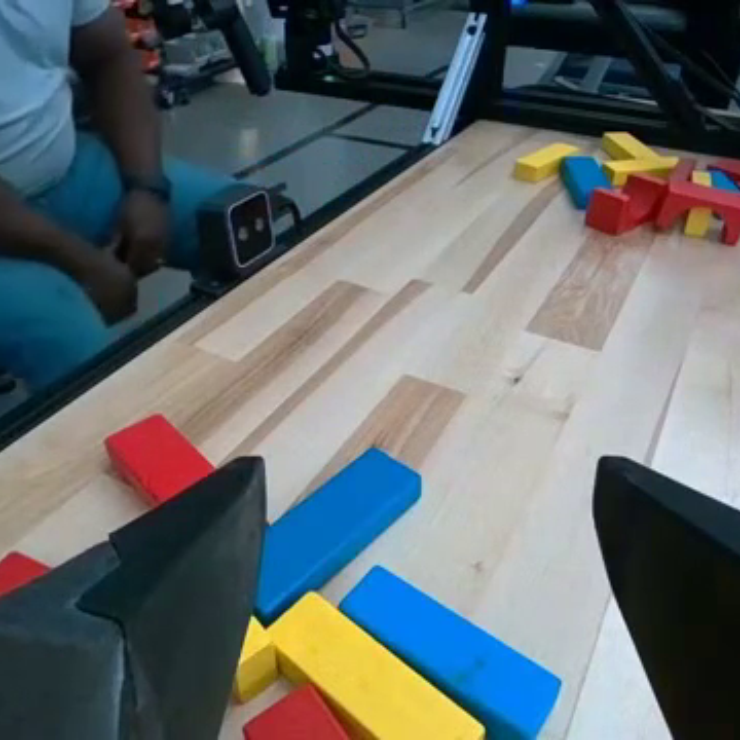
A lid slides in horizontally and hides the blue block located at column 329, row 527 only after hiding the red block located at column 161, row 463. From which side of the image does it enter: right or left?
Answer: Left
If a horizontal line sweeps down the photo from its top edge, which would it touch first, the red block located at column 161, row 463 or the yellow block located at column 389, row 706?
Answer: The red block
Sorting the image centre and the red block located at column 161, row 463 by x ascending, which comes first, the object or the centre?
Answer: The object
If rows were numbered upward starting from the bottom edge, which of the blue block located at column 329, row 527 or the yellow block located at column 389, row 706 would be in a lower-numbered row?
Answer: The yellow block
